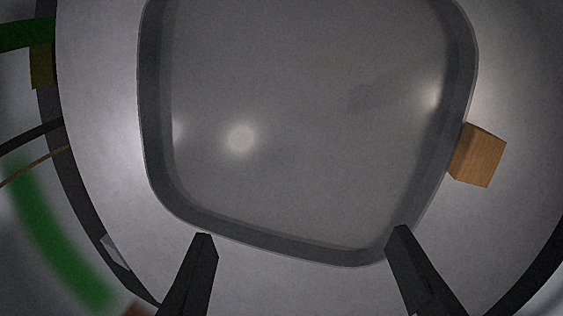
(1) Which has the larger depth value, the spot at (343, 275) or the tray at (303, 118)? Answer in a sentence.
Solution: Of the spot at (343, 275) and the tray at (303, 118), the more remote from the camera is the spot at (343, 275).
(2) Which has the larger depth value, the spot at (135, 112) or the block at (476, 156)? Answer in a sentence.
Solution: Of the spot at (135, 112) and the block at (476, 156), the more remote from the camera is the spot at (135, 112).
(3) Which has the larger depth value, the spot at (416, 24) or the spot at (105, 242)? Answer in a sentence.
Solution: Of the spot at (416, 24) and the spot at (105, 242), the more remote from the camera is the spot at (105, 242).
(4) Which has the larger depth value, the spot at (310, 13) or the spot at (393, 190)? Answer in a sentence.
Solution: Of the spot at (310, 13) and the spot at (393, 190), the more remote from the camera is the spot at (393, 190).
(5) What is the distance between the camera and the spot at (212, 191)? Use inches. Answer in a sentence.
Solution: The distance from the camera to the spot at (212, 191) comes out to 9.1 inches.
